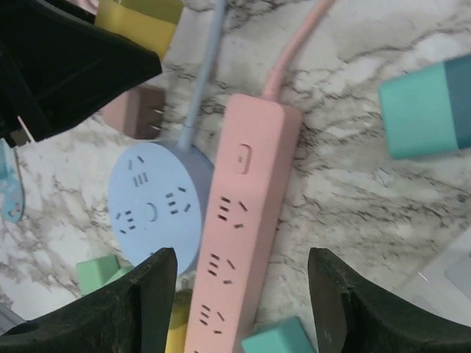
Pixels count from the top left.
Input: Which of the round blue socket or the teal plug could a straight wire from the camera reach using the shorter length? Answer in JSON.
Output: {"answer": "the teal plug"}
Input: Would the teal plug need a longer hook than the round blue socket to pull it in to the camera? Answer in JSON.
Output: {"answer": "no"}
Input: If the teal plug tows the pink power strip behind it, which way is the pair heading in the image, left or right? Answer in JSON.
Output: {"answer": "right"}
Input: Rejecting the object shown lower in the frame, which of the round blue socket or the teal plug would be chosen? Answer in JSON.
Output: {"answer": "the teal plug"}
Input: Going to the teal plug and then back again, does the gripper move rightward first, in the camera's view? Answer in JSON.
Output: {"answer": "yes"}
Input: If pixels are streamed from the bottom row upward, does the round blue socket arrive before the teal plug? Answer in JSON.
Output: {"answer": "yes"}
